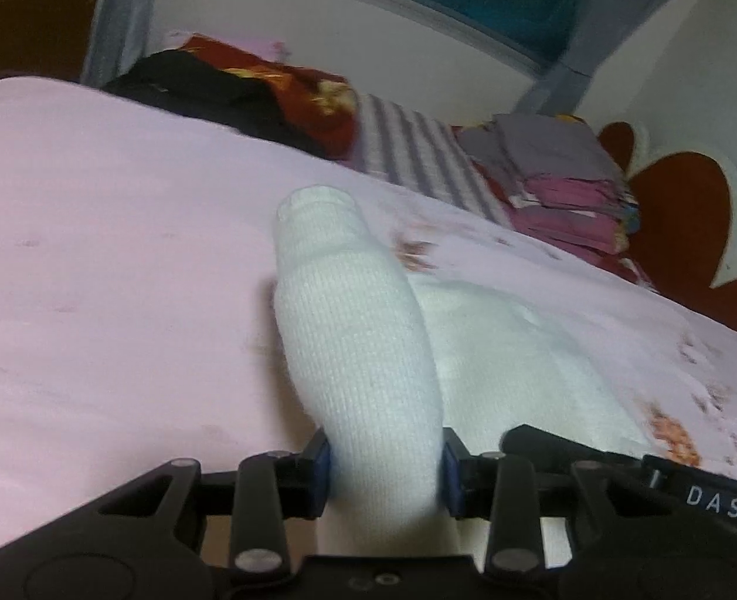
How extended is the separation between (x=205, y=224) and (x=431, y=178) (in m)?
1.071

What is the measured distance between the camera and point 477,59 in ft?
5.467

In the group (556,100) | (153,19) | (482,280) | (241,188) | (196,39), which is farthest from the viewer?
(556,100)

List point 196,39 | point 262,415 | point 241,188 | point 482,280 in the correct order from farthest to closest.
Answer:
1. point 196,39
2. point 482,280
3. point 241,188
4. point 262,415

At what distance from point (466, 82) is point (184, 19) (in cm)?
123.4

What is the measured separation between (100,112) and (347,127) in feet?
2.583

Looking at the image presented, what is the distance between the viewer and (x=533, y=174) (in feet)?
4.658

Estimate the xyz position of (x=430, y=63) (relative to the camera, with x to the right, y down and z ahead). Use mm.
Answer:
(254, -1025, 1675)

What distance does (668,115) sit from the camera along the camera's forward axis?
5.007 ft

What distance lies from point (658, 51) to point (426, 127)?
4.324 ft

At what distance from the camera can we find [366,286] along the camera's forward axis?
0.158 m

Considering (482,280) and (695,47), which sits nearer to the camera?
(482,280)

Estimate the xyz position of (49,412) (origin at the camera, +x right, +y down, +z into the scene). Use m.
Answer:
(-0.167, 0.054, 0.177)

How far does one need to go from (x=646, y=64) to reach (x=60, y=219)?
2.376 metres

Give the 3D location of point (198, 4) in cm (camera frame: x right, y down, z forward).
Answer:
(-69.0, -119.1, 136.1)

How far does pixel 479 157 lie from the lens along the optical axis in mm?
1589

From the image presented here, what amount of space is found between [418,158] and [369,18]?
2.373 ft

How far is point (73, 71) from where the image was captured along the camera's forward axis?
134.2 centimetres

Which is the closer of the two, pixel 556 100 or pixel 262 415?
pixel 262 415

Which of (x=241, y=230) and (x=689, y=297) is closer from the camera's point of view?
(x=241, y=230)

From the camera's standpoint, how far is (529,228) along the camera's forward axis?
135.5cm

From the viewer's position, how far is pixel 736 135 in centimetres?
117.2

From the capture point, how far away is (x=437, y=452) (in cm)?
12.9
